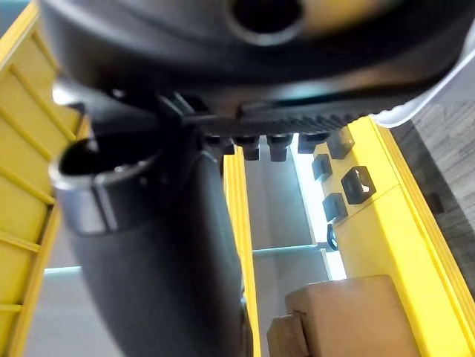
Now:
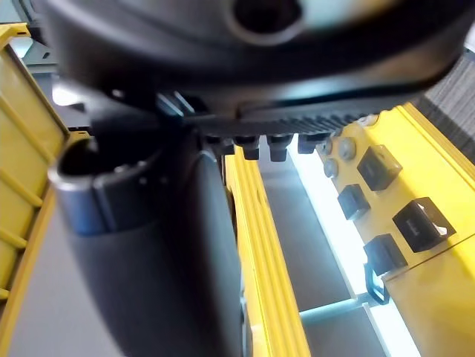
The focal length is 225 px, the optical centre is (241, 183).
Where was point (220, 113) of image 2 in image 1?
on the gripper
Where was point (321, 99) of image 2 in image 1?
on the gripper
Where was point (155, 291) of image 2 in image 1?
on the gripper
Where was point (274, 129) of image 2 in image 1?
on the gripper
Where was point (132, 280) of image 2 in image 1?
on the gripper
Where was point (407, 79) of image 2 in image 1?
on the gripper
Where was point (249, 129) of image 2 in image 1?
on the gripper
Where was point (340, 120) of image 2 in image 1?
on the gripper
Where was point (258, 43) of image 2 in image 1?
on the gripper
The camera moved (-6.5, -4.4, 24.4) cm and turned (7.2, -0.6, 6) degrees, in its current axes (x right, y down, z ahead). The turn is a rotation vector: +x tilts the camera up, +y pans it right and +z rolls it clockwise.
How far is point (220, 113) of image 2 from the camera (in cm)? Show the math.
In image 1: it moves with the camera, so can't triangulate
Estimated depth ≈ 6.1 cm
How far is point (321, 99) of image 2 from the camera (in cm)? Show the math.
In image 1: it moves with the camera, so can't triangulate
Estimated depth ≈ 5.6 cm
